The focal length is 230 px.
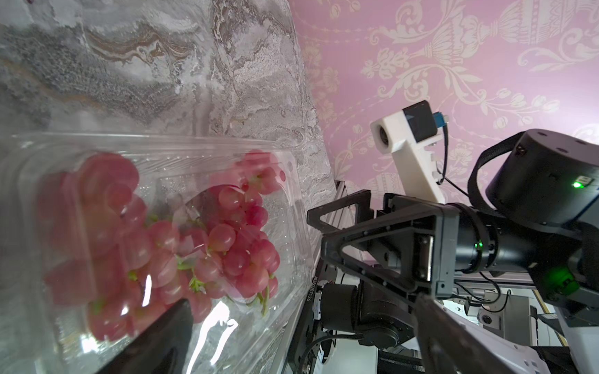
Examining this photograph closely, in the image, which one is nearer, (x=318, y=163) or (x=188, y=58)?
(x=188, y=58)

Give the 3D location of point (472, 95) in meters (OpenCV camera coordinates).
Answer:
(0.344, -0.171, 0.448)

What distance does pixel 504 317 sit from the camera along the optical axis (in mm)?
655

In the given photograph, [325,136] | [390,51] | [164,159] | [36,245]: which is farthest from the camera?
[325,136]

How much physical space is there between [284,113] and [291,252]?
196 millimetres

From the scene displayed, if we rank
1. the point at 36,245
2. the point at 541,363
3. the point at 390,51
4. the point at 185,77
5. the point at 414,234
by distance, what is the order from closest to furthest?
the point at 36,245, the point at 414,234, the point at 185,77, the point at 541,363, the point at 390,51

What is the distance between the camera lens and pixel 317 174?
0.46 metres

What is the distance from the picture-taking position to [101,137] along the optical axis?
14.3cm

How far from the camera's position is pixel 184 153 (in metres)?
0.19

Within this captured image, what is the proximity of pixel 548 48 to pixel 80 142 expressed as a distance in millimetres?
636

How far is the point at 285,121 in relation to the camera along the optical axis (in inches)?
14.12

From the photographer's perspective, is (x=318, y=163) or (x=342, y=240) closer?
(x=342, y=240)

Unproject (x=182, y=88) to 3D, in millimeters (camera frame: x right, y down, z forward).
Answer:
(-99, -78, 196)

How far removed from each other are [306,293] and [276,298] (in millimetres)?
87

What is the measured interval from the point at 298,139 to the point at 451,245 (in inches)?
11.42

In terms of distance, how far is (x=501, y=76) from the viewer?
41.9 centimetres

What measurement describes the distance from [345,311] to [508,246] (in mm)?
226

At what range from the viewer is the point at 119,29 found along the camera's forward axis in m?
0.15

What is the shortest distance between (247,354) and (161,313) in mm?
146

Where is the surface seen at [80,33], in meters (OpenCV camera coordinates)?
(-0.130, -0.085, 0.135)

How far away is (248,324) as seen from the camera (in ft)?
0.81

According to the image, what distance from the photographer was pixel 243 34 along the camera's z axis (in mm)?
280

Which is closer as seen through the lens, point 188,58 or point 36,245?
point 36,245
